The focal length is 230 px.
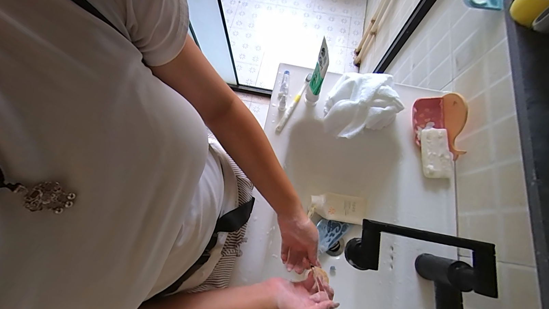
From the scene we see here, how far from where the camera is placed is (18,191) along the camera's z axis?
5.21 inches

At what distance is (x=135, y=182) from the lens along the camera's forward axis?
0.183 metres

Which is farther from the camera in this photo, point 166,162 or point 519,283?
point 519,283

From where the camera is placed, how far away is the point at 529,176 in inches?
11.76

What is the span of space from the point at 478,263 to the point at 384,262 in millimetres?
209

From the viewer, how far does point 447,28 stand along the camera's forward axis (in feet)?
2.329

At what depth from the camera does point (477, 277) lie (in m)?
0.359

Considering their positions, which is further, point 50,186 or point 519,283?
point 519,283

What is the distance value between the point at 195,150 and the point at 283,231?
0.950ft

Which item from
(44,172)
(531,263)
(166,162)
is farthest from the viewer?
(531,263)

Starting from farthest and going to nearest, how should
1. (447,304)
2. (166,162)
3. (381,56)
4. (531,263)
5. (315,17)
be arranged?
1. (315,17)
2. (381,56)
3. (447,304)
4. (531,263)
5. (166,162)

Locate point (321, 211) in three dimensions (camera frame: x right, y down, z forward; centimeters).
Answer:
(13.0, 15.7, 63.8)

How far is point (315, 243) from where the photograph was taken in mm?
421

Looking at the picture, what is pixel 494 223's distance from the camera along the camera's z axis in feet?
1.436

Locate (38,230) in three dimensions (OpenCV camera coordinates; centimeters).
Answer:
(-14.6, 4.7, 14.4)

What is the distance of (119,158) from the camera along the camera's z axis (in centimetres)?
17.1

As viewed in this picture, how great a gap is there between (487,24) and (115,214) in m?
0.792

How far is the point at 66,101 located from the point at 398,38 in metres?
1.216

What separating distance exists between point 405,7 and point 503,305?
1.081 metres

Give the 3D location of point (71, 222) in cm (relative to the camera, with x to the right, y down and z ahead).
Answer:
(-13.7, 4.6, 15.7)

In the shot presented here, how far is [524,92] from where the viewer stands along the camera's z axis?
0.329 metres

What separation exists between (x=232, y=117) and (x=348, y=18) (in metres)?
1.932

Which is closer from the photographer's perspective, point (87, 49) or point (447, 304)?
point (87, 49)
